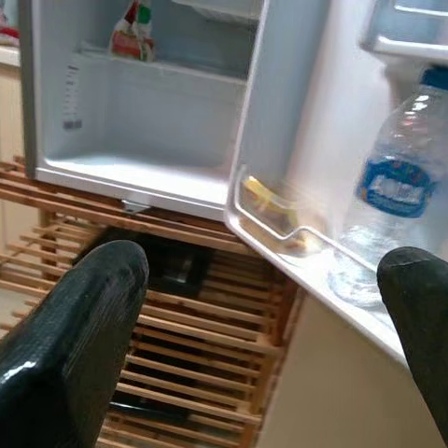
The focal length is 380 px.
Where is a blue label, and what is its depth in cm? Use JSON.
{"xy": [396, 187], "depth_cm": 29.3}
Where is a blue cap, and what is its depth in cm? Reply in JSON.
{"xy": [445, 78], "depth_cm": 27.0}
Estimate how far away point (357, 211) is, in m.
0.322
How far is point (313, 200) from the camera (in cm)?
43.0
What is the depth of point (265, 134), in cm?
43.1
